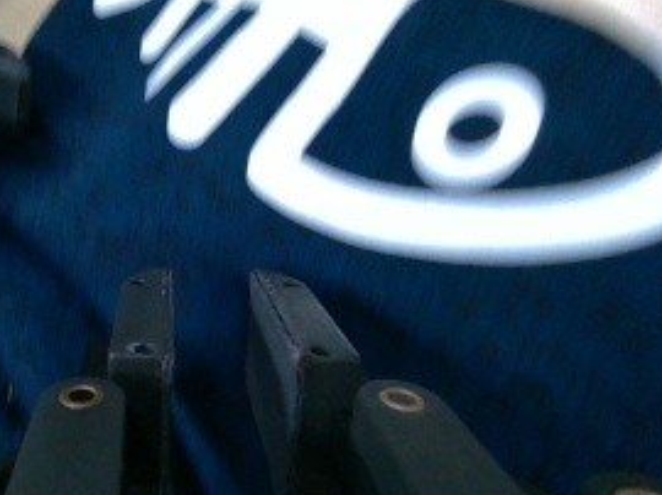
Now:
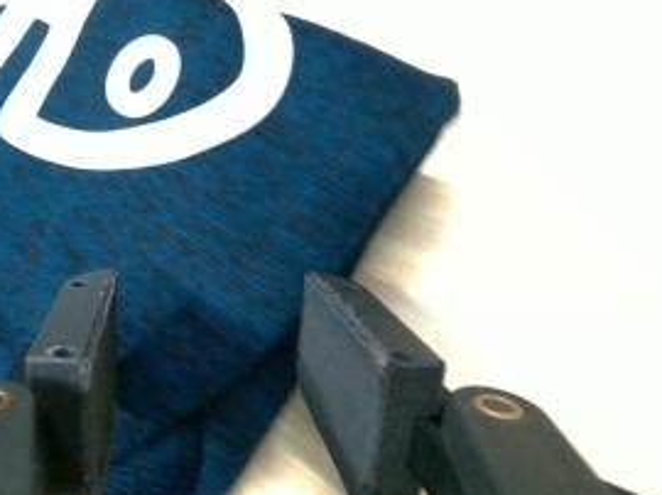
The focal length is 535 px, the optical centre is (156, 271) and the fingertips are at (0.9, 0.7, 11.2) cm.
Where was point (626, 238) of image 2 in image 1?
out of view
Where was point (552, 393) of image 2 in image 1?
out of view
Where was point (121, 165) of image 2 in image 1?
[424, 241]
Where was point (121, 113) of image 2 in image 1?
[437, 171]
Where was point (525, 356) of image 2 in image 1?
out of view
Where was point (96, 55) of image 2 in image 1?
[400, 83]
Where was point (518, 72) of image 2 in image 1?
out of view
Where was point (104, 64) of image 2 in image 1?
[412, 98]
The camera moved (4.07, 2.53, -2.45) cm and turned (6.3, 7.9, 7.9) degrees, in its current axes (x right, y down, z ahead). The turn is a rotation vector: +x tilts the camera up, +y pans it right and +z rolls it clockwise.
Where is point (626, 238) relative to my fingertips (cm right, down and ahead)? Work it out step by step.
Same point in image 1: out of view, so can't triangulate
Estimated depth ≈ 10.7 cm
Right of the camera = (x − centre x) × depth / focal length = (626 − 156) × 10.7 / 535 = 9.4 cm
Down from the camera = (y − centre y) × depth / focal length = (238 − 271) × 10.7 / 535 = -0.7 cm
From the fingertips = (right, down, depth) − fingertips = (9.4, -0.7, 10.7) − (0.9, 0.7, 11.2) = (8.5, -1.4, -0.5) cm
Between the fingers? no
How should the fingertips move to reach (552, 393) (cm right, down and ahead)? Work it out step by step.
Same point in image 1: out of view, so can't triangulate
Estimated depth ≈ 10.3 cm
Right of the camera = (x − centre x) × depth / focal length = (552 − 156) × 10.3 / 535 = 7.6 cm
Down from the camera = (y − centre y) × depth / focal length = (393 − 271) × 10.3 / 535 = 2.3 cm
From the fingertips = (right, down, depth) − fingertips = (7.6, 2.3, 10.3) − (0.9, 0.7, 11.2) = (6.7, 1.6, -0.9) cm
Between the fingers? no
